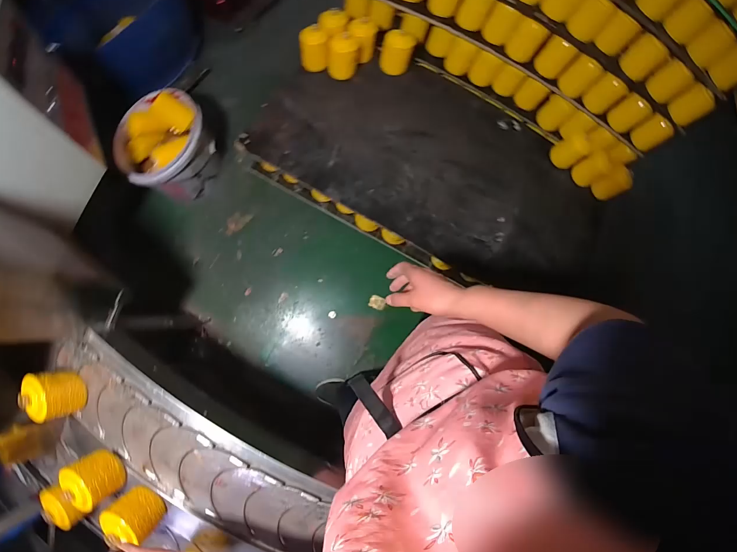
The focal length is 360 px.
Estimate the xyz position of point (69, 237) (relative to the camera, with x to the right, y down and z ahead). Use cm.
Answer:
(-81.7, -8.4, 71.9)

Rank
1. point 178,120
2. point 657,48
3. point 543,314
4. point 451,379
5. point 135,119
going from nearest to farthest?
1. point 543,314
2. point 451,379
3. point 657,48
4. point 135,119
5. point 178,120

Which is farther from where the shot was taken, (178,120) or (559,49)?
(178,120)

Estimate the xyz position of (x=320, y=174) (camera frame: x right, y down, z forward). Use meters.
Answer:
(-0.143, -0.294, 1.013)

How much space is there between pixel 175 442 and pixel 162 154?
884 millimetres

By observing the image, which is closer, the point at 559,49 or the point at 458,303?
the point at 458,303

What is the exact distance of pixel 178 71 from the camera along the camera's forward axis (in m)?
1.26

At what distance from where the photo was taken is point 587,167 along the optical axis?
1.02 m

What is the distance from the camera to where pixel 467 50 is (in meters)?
0.96

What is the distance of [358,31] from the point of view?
2.999 ft

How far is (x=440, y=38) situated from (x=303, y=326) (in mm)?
1132

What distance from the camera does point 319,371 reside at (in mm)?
1276

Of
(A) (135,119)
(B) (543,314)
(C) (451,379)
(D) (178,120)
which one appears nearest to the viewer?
(B) (543,314)

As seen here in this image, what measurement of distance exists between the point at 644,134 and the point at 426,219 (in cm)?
82.7

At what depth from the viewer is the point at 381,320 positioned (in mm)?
1326

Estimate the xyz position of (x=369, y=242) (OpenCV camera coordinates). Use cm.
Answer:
(0.3, -12.1, 132.0)

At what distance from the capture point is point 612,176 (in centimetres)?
97.5

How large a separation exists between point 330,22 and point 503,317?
3.327ft

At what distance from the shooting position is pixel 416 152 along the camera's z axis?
1041mm

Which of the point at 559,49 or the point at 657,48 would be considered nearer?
the point at 657,48

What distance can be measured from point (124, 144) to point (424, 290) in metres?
1.11

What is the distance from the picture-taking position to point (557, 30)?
74.0 cm

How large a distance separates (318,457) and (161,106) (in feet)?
3.79
